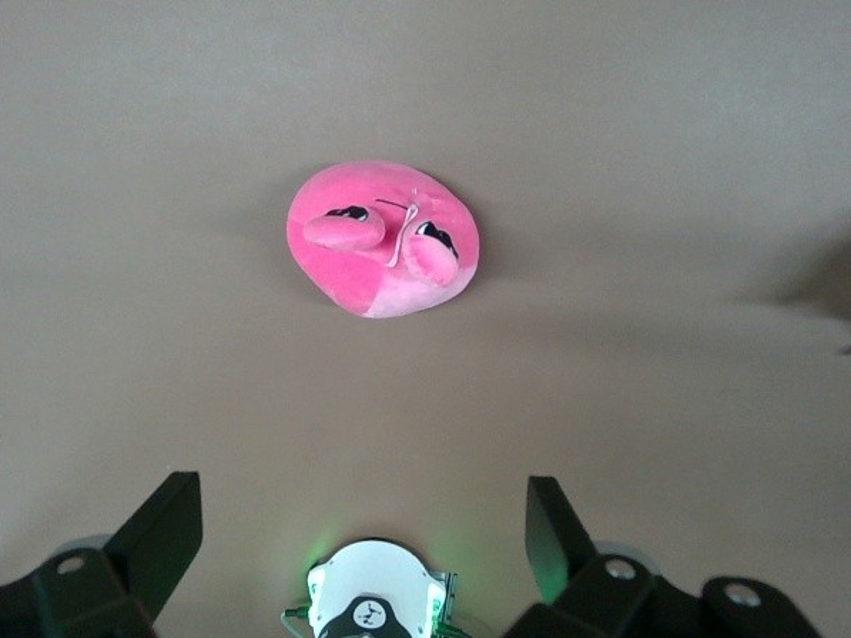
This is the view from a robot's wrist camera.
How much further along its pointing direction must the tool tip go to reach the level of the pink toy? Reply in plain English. Along the gripper's pointing direction, the pink toy lies ahead of the fingertips by 278 mm.
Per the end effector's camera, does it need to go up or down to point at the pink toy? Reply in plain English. To face the pink toy head-on, the arm should shift in its camera frame up.
